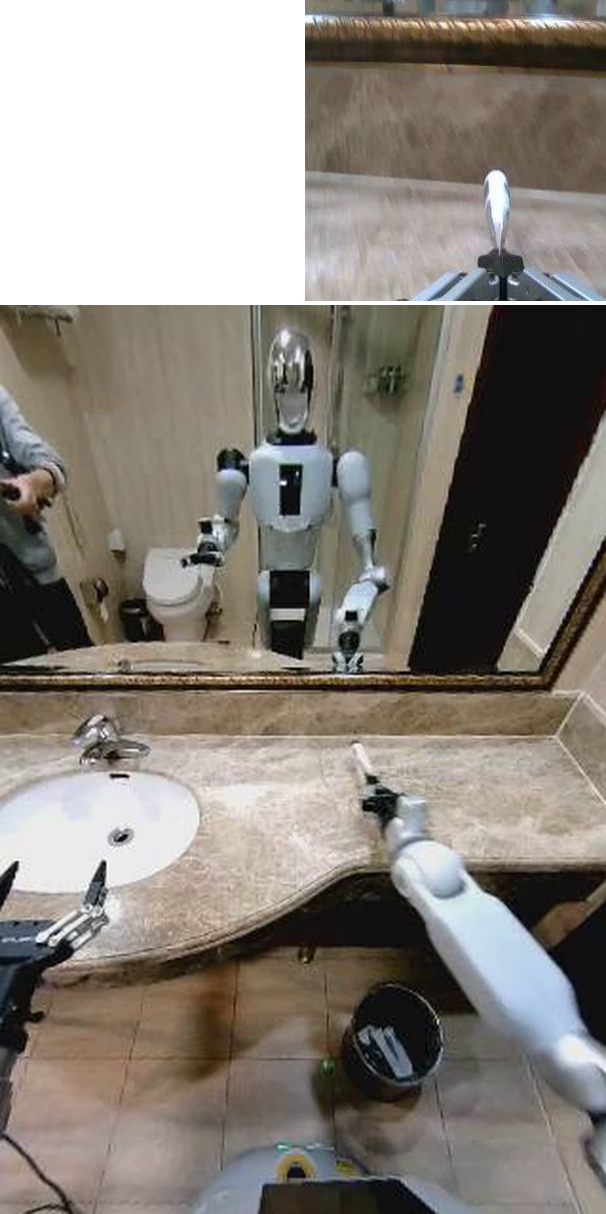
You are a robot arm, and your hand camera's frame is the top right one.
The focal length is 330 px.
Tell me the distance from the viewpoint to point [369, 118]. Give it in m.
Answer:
The camera is 0.49 m from point [369, 118].
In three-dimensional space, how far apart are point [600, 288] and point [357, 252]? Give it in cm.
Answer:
I get 24 cm.
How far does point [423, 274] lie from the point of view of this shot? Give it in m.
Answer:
Approximately 0.31 m.
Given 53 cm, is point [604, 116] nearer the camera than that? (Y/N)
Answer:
Y
